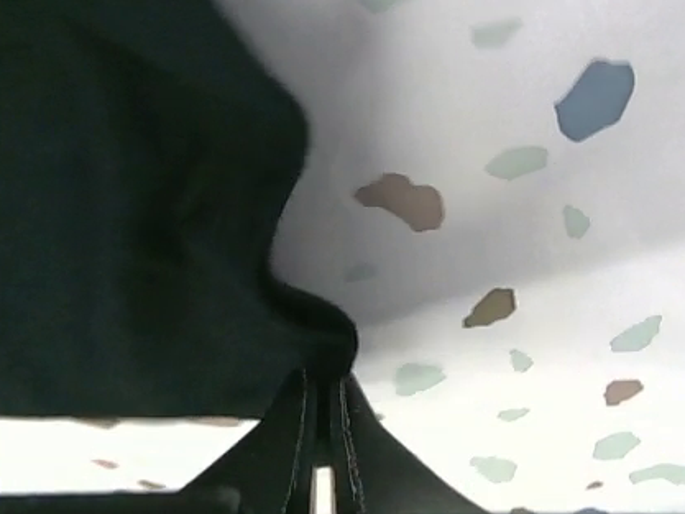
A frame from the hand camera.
the cloth located at (22, 166) distance from viewpoint: 5.5 in
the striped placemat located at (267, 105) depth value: Not in view
